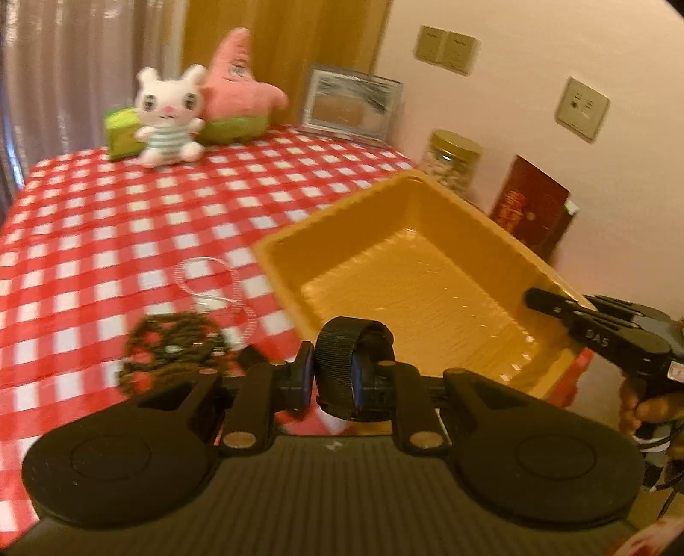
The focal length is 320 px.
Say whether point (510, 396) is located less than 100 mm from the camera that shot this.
Yes
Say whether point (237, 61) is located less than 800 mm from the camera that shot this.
Yes
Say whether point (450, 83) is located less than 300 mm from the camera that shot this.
No
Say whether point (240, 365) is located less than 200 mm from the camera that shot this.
No
